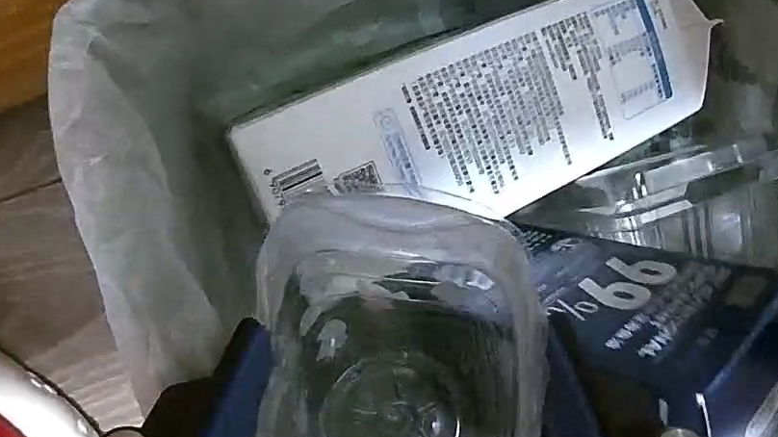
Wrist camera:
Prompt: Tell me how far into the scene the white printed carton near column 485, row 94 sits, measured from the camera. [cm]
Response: It's 22.1 centimeters away.

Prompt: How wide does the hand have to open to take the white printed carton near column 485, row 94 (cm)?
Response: I'd put it at 7.2 centimeters.

